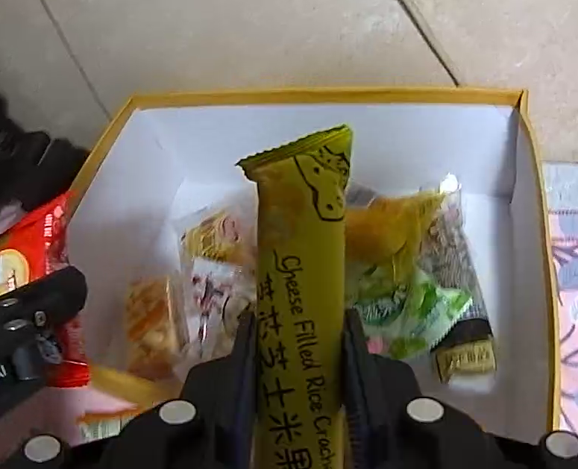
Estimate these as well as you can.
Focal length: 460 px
<question>Tell me if the spot at pixel (x=322, y=200) is farther away than the spot at pixel (x=492, y=72). Answer in JSON.</question>
<answer>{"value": false}</answer>
<question>Tell me if the spot at pixel (x=322, y=346) is farther away than the spot at pixel (x=133, y=47). Answer in JSON.</question>
<answer>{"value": false}</answer>
<question>Tell me if the spot at pixel (x=564, y=402) is farther away than the spot at pixel (x=212, y=115). Answer in JSON.</question>
<answer>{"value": false}</answer>
